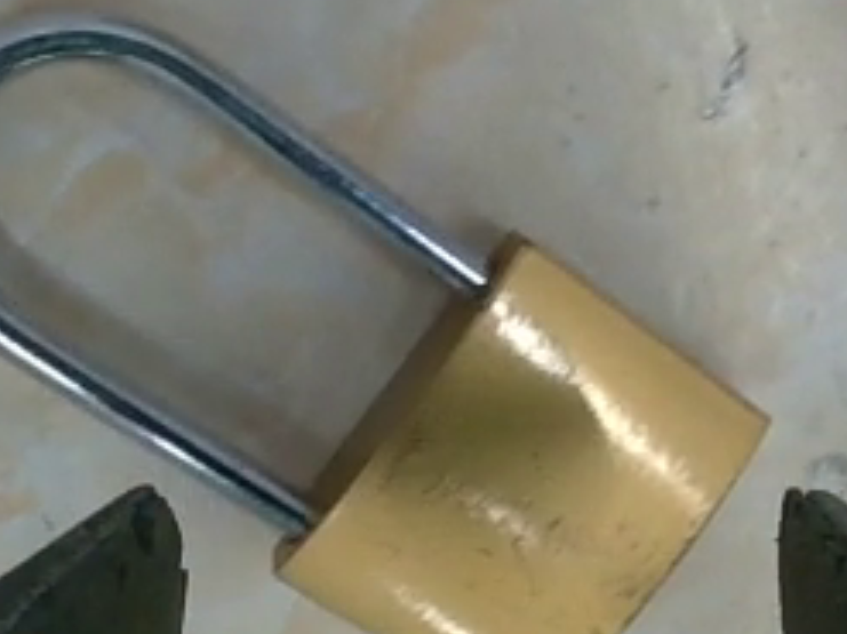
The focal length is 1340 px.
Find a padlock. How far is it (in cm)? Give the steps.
Position in the image: (536, 467)
Endpoints: (195, 475), (395, 196)
Span in the image = sqrt((395 - 195)**2 + (475 - 196)**2) = 343 px
True span ~ 4.7 cm
Distance = focal length * true span / span in the image = 1340 * 4.7 / 343 = 18.4 cm
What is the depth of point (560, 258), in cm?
18.8
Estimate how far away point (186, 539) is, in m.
0.189
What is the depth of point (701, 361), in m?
0.197
